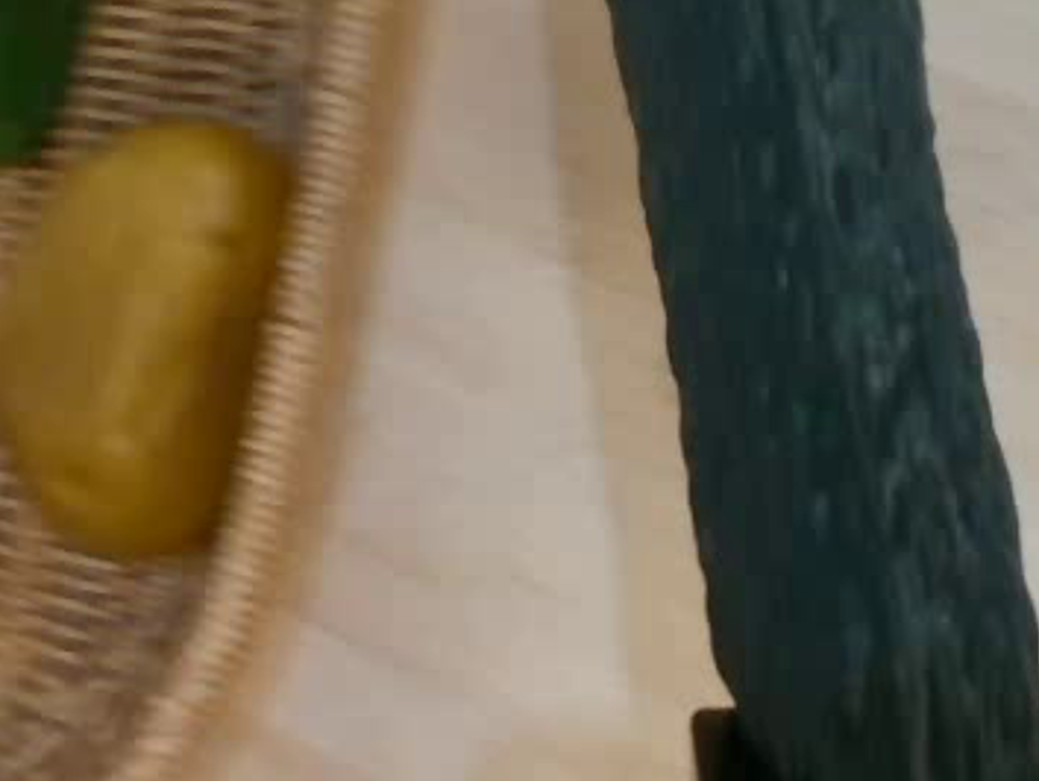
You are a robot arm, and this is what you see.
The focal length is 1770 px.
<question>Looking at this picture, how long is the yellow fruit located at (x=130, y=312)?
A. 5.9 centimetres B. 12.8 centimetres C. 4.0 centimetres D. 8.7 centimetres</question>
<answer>D</answer>
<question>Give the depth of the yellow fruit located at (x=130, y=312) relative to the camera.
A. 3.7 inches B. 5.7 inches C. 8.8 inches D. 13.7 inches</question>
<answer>D</answer>
